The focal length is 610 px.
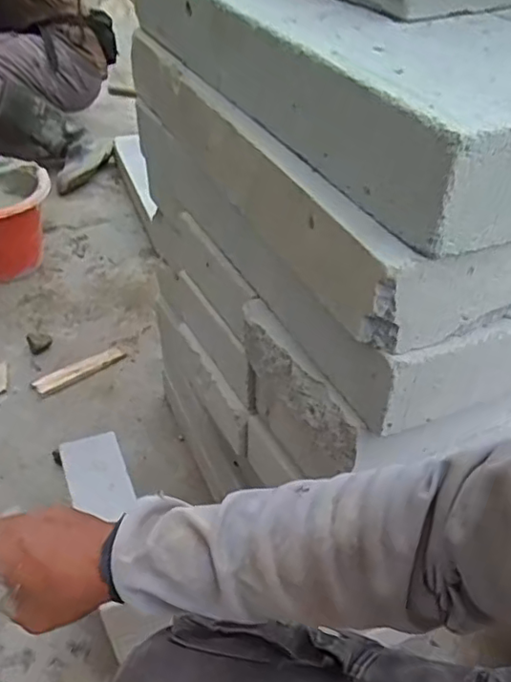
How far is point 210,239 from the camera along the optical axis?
711 millimetres

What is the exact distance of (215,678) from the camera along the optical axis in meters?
0.412

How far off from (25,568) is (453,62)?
0.444m

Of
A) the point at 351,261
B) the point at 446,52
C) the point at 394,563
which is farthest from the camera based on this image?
the point at 446,52

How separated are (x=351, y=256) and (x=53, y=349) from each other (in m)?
1.019

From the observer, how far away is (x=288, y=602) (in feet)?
1.124

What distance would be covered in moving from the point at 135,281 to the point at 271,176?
3.369ft

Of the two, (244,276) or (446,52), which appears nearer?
(446,52)

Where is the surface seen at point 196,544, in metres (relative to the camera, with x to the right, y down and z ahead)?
(-0.036, 0.124, 0.355)

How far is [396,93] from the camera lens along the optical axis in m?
0.392

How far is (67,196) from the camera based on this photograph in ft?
6.273

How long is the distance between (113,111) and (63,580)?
2.403 meters

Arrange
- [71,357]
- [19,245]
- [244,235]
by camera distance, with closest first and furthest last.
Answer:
[244,235]
[71,357]
[19,245]

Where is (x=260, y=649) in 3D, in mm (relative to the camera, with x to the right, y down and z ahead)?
(4, 233, 430)

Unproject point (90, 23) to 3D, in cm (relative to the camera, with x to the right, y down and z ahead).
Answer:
(-52.8, -99.4, 211.2)

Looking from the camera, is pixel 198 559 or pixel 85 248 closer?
pixel 198 559

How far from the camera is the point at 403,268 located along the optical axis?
388 millimetres

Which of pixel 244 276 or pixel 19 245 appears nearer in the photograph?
pixel 244 276

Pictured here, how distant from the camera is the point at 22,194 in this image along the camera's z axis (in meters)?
1.595

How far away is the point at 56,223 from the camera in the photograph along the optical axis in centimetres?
178.8

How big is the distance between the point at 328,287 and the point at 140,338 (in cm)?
94.3

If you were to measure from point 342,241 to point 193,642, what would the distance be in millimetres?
318

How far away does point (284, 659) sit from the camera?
0.422 metres
